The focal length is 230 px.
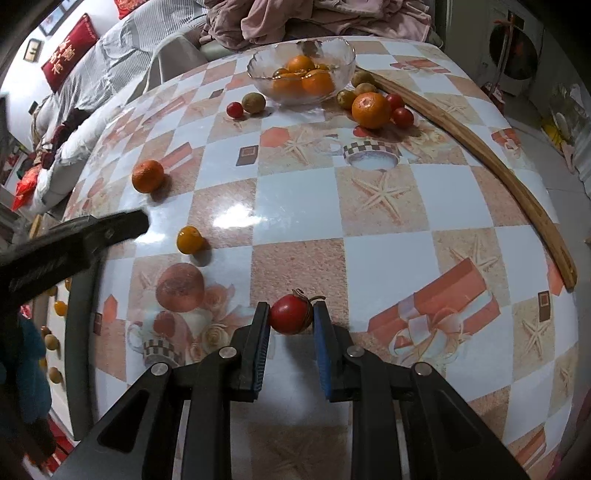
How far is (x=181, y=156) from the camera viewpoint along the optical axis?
22.4cm

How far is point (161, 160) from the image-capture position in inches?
9.18

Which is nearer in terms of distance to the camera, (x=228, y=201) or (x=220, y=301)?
(x=220, y=301)

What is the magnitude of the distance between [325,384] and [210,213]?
0.161m

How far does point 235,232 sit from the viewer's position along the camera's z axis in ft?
0.564

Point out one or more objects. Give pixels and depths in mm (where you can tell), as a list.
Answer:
- kiwi (254,102): 205 mm
- curved wooden stick (480,155)
- red tomato (234,109): 214 mm
- bowl (341,55)

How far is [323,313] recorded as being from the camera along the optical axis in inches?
4.17

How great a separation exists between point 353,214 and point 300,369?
0.362 ft

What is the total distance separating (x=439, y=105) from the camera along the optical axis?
0.179m

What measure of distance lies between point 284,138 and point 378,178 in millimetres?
97

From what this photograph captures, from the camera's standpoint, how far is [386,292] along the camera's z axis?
13.3 cm

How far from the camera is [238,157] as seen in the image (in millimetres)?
201

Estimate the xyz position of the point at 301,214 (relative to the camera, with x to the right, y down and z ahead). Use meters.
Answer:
(0.008, -0.027, 0.165)

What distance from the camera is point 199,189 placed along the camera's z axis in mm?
197

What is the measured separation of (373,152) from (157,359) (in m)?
0.250

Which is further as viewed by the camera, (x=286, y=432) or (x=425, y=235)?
(x=425, y=235)

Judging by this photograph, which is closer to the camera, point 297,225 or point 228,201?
point 297,225

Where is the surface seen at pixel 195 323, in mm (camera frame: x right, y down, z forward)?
(-70, 53, 153)
